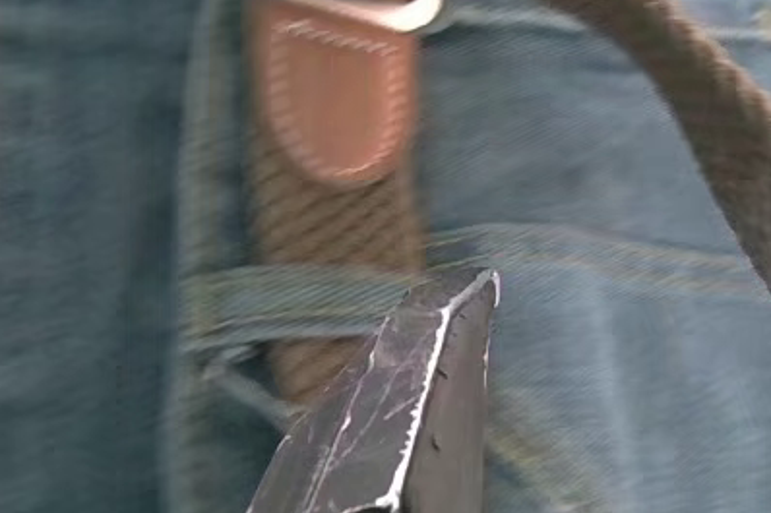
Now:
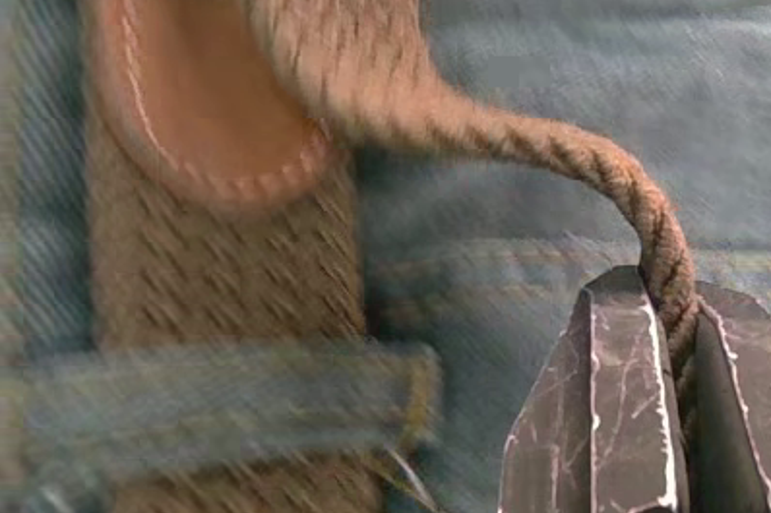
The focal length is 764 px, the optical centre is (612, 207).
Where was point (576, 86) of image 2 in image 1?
[565, 118]
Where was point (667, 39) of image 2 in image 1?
[631, 89]
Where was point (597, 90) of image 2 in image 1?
[580, 122]
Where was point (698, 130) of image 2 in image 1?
[652, 158]
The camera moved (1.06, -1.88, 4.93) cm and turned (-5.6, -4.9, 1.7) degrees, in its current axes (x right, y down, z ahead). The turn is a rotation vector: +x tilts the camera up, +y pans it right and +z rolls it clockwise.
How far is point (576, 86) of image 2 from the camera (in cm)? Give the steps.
In image 1: (565, 118)
Lens distortion: small
With the camera's turn undone = (565, 118) rotated by (5.6, 4.9, -1.7) degrees = (626, 42)
Disparity in x = 626 − 576 = 50 px
Pixels from centre = 626 − 612 = 14 px
Depth = (focal length × move right − pixels from centre × move ahead) / disparity = (764 × 1.06 − 14 × 4.93) / 50 = (809.84 − 69.02) / 50 = 740.82 / 50 = 14.8 cm
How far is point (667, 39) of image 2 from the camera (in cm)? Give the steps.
In image 1: (631, 89)
Lens distortion: small
With the camera's turn undone = (631, 89) rotated by (5.6, 4.9, -1.7) degrees = (693, 9)
Disparity in y = 9 − 39 = -30 px
Pixels from centre = 9 − 207 = -198 px
Depth = (focal length × move down − pixels from centre × move ahead) / disparity = (764 × (-1.88) − (-198) × 4.93) / (-30) = (-1436.32 − (-976.14)) / (-30) = -460.18 / (-30) = 15.3 cm
